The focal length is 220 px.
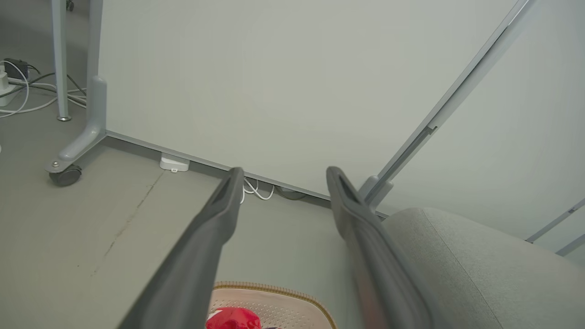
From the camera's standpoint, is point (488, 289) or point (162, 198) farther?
point (162, 198)

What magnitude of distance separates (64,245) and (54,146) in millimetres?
359

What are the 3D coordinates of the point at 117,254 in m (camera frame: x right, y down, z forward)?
(-0.402, 0.220, 0.492)

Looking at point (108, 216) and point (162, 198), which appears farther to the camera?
point (162, 198)

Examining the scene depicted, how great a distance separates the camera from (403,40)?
0.59 meters

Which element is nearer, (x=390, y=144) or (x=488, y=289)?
(x=488, y=289)

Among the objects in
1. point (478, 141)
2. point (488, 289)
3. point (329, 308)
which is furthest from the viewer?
point (478, 141)

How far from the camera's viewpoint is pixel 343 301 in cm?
64.6

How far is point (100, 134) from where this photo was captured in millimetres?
651

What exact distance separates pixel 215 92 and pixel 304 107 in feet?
0.87

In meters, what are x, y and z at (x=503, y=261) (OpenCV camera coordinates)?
(0.474, 0.232, 0.476)

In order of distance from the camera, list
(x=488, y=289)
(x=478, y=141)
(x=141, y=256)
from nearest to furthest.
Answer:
(x=488, y=289), (x=141, y=256), (x=478, y=141)

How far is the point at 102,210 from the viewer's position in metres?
0.55

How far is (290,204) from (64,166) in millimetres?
687

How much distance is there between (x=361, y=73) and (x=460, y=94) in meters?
0.35

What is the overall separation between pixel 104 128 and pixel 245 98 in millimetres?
447

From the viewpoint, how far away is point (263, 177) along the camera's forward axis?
32.46 inches

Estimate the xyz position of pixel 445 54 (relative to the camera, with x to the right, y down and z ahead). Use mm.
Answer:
(439, -300, 622)

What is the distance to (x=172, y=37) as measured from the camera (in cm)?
54.7

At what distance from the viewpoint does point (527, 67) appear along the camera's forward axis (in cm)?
64.6

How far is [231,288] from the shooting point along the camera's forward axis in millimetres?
403

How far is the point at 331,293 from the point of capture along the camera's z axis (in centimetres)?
65.1

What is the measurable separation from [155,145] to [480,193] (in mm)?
1312
